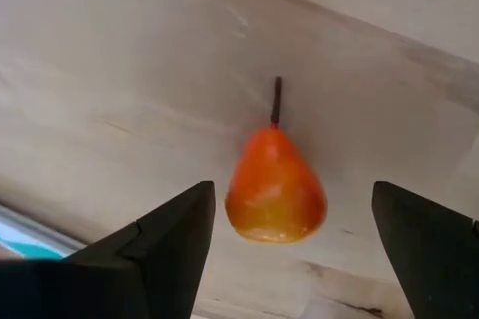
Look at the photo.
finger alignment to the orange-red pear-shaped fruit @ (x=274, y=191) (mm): 8 to the left, 11 up
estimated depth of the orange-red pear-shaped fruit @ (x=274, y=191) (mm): 93
